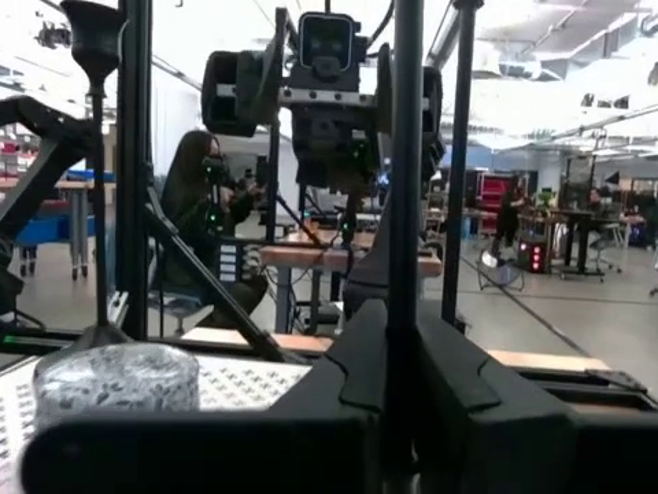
Point column 141, row 395 and the stem near column 405, row 165: which is further from the camera?

point column 141, row 395

What's the depth to point column 531, row 181? [m] Leave out the unit.

5.51

How far is point column 118, row 393 from where the picture was taken? [m] Leave out the unit.

0.17

Which of these is closer to the viewer: point column 203, row 220 or point column 492, row 198?

point column 203, row 220

In this picture, how far from the camera is point column 118, row 266? [m] Leave out the unit.

0.65

